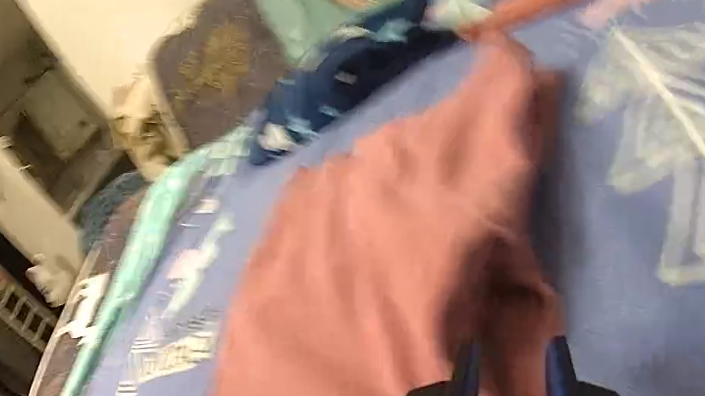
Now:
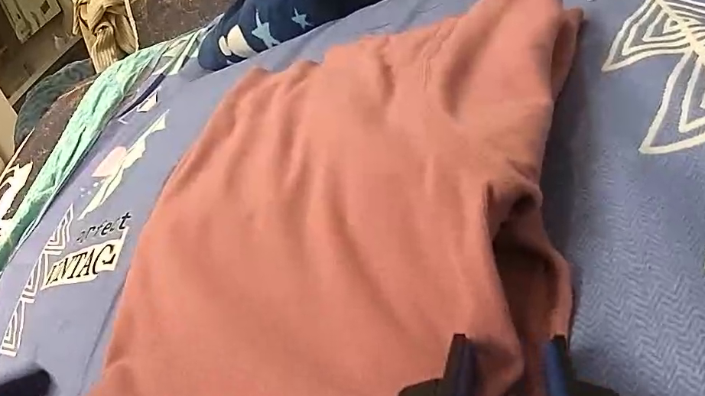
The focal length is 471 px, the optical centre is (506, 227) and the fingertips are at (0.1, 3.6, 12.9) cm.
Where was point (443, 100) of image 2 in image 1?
[446, 173]
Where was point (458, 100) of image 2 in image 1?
[457, 172]
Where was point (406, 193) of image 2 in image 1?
[427, 255]
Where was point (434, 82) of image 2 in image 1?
[438, 160]
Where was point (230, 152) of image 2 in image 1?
[288, 244]
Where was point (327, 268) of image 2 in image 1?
[377, 335]
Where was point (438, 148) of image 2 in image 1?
[446, 216]
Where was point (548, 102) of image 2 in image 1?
[521, 160]
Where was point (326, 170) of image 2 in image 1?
[366, 248]
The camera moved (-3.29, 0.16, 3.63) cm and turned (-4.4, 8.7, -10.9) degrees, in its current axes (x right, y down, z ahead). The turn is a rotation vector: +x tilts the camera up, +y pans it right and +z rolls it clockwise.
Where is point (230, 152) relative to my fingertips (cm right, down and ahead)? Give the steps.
In image 1: (288, 244)
Lens distortion: too large to triangulate
Depth by eye ≈ 21.5 cm
Right of the camera ≈ -14.6 cm
Down from the camera ≈ -3.9 cm
Offset = (right, down, depth) − fingertips = (-14.6, -3.9, 21.5) − (0.1, 3.6, 12.9) = (-14.7, -7.5, 8.6) cm
If I closed now, would that point be between the fingertips? no
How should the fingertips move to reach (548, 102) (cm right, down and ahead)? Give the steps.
In image 1: (521, 160)
Lens distortion: small
Without the rotation = (521, 160) rotated by (4.4, -8.7, 10.9) degrees = (465, 120)
Parallax in x = 465 − 548 = -83 px
Pixels from centre = 465 − 506 = -41 px
Depth = (focal length × move right − pixels from centre × move ahead) ÷ parallax = (471 × (-3.29) − (-41) × 3.63) ÷ (-83) = (-1549.59 − (-148.83)) ÷ (-83) = -1400.76 ÷ (-83) = 16.9 cm
Right of the camera = (x − centre x) × depth ÷ focal length = (548 − 506) × 16.9 ÷ 471 = 1.5 cm
Down from the camera = (y − centre y) × depth ÷ focal length = (102 − 227) × 16.9 ÷ 471 = -4.5 cm
Offset = (right, down, depth) − fingertips = (1.5, -4.5, 16.9) − (0.1, 3.6, 12.9) = (1.4, -8.1, 4.0) cm
If I closed now, would that point be between the fingertips? no
